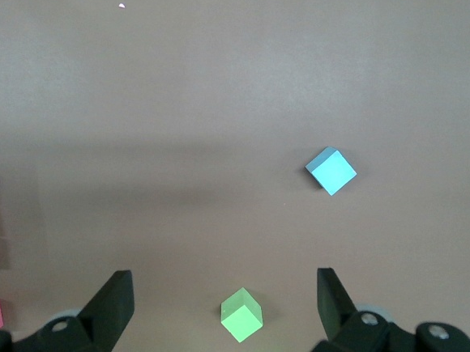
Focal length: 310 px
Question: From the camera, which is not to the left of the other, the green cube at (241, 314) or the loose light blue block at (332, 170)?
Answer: the loose light blue block

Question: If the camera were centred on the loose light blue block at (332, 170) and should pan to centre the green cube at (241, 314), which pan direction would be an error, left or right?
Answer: right

